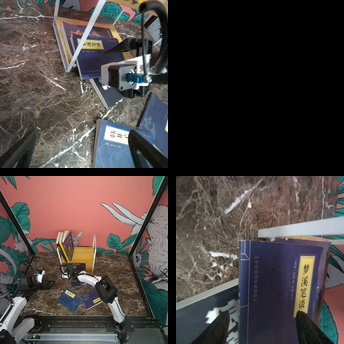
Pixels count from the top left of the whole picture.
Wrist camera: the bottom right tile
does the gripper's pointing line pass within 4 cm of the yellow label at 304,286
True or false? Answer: false
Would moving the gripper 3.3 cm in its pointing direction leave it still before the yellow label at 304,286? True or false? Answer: true
